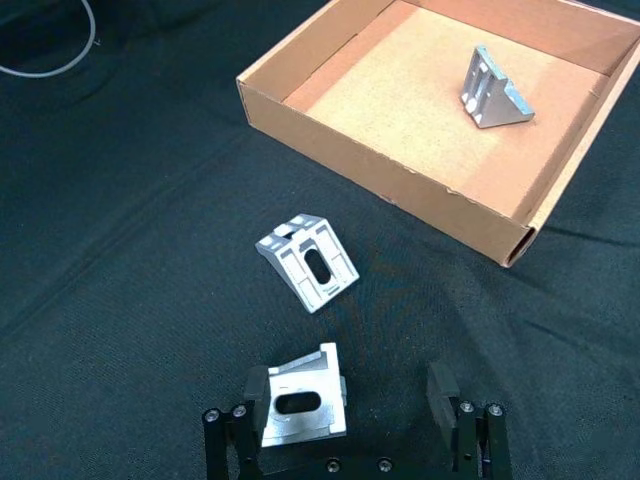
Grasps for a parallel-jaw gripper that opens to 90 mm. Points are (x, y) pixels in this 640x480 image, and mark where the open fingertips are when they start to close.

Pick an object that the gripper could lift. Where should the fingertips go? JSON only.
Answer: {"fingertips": [[263, 286], [343, 229]]}

